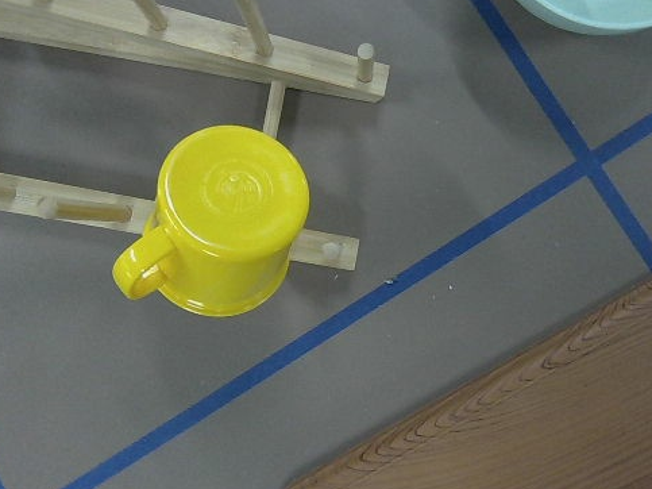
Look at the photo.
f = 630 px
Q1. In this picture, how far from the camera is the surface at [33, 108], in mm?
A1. ~379 millimetres

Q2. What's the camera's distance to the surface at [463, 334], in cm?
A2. ~37.0 centimetres

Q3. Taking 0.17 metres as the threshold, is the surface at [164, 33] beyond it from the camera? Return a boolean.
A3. True

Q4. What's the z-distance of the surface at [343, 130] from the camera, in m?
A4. ~0.373 metres

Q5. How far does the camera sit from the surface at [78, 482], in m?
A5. ~0.378 metres

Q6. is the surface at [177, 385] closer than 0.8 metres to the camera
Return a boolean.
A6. True

